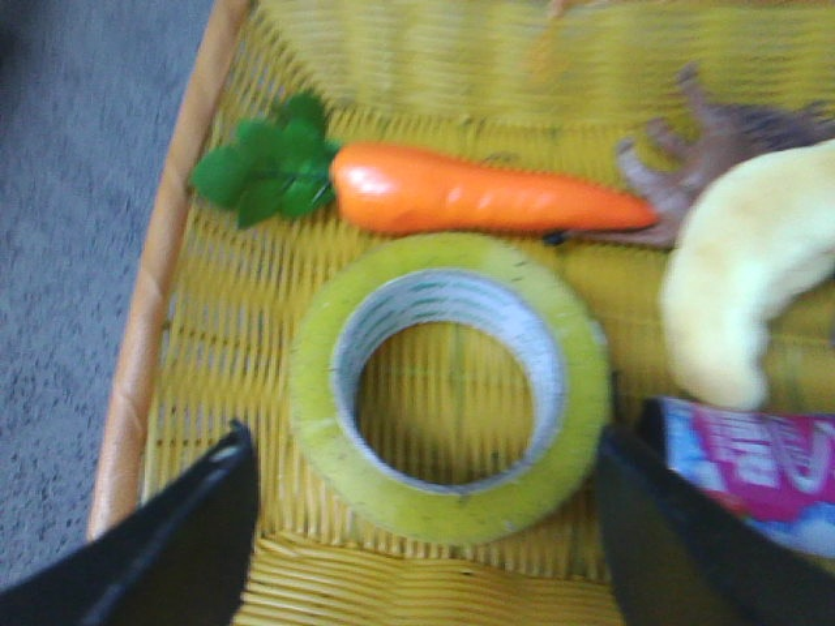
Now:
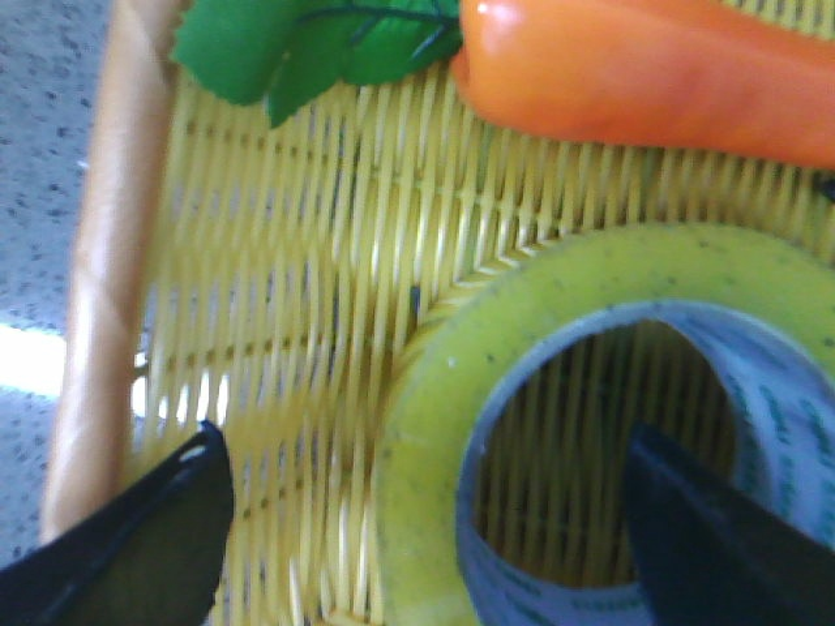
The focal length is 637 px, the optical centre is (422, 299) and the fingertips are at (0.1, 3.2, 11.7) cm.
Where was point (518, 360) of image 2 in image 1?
[361, 301]
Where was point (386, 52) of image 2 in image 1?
[299, 198]
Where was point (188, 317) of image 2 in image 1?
[192, 310]
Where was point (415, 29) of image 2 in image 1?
[312, 186]
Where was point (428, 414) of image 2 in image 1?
[315, 330]
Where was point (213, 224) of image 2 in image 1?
[207, 268]
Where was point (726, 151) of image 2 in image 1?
[476, 225]
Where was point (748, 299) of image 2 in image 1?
[472, 263]
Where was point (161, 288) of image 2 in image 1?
[180, 290]
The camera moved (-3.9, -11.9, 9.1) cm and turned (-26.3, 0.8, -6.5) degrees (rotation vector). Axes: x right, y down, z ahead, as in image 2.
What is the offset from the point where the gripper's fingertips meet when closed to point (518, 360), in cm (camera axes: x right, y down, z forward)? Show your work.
In image 1: (361, 301)
Lens distortion: small
Corrected for the turn = (361, 301) rotated by (26.3, -0.8, 6.5) degrees = (363, -22)
Parallax in y = -22 − 360 = -382 px
Pixels from centre = -22 − 299 = -321 px
Depth = (focal length × move down − pixels from centre × move ahead) / parallax = (637 × (-11.9) − (-321) × 9.1) / (-382) = (-7580.3 − (-2921.1)) / (-382) = -4659.2 / (-382) = 12.2 cm
Right of the camera = (x − centre x) × depth / focal length = (518 − 422) × 12.2 / 637 = 1.8 cm
Down from the camera = (y − centre y) × depth / focal length = (360 − 299) × 12.2 / 637 = 1.2 cm
Offset = (right, down, depth) − fingertips = (1.8, 1.2, 12.2) − (0.1, 3.2, 11.7) = (1.7, -2.0, 0.5) cm
Between the fingers? maybe
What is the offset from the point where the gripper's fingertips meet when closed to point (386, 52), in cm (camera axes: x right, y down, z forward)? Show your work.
In image 1: (299, 198)
Lens distortion: small
Corrected for the turn = (299, 198) rotated by (26.3, -0.8, 6.5) degrees = (296, -171)
Parallax in y = -171 − 52 = -223 px
Pixels from centre = -171 − 299 = -470 px
Depth = (focal length × move down − pixels from centre × move ahead) / parallax = (637 × (-11.9) − (-470) × 9.1) / (-223) = (-7580.3 − (-4277)) / (-223) = -3303.3 / (-223) = 14.8 cm
Right of the camera = (x − centre x) × depth / focal length = (386 − 422) × 14.8 / 637 = -0.8 cm
Down from the camera = (y − centre y) × depth / focal length = (52 − 299) × 14.8 / 637 = -5.7 cm
Offset = (right, down, depth) − fingertips = (-0.8, -5.7, 14.8) − (0.1, 3.2, 11.7) = (-0.9, -8.9, 3.1) cm
Between the fingers? no
